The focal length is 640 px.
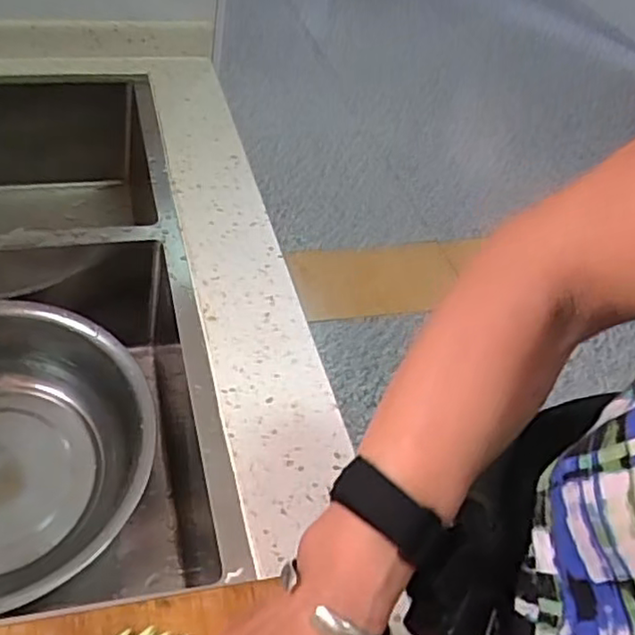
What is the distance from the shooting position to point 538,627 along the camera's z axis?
1.060 ft

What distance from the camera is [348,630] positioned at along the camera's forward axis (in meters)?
0.325

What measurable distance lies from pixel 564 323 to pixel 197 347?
366 mm

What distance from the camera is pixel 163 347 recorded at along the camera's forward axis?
33.34 inches

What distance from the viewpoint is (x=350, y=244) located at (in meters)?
1.920

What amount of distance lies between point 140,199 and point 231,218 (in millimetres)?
319

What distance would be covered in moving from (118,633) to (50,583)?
0.495 ft

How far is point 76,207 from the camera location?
993mm

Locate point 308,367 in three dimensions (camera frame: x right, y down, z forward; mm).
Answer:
(-12, 48, 633)

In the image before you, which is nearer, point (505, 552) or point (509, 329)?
point (509, 329)

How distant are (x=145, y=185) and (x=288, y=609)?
80.2 centimetres

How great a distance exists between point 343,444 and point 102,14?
0.983m

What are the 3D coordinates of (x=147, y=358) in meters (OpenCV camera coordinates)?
(-0.227, 0.053, 0.836)

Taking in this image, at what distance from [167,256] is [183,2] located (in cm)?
60.1

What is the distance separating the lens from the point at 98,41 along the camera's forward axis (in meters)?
0.941

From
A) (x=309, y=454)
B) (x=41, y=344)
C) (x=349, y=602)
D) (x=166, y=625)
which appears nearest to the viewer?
(x=349, y=602)

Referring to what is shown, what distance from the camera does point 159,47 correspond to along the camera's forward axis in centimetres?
97.1

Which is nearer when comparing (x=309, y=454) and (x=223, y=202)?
(x=309, y=454)

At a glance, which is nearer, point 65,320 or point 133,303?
point 65,320

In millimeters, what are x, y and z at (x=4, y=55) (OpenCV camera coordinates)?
(-492, -411, 930)

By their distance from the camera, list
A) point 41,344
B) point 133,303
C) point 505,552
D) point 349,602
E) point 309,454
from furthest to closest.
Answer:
1. point 133,303
2. point 41,344
3. point 309,454
4. point 505,552
5. point 349,602

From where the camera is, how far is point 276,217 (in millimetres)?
1873

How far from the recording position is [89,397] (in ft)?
2.403
